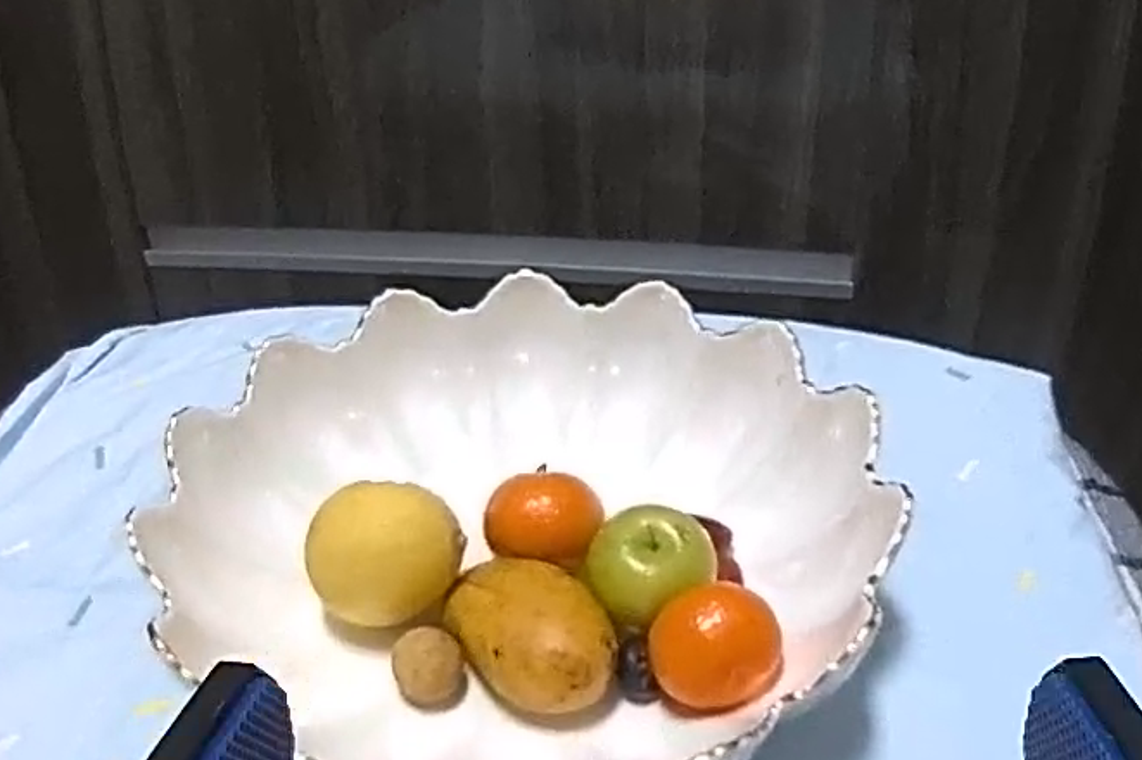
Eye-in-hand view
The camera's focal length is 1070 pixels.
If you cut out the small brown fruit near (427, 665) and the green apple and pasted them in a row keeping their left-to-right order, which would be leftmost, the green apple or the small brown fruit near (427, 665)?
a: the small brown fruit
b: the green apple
a
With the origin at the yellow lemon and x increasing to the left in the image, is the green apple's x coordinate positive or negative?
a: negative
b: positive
a
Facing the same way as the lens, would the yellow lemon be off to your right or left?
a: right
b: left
b
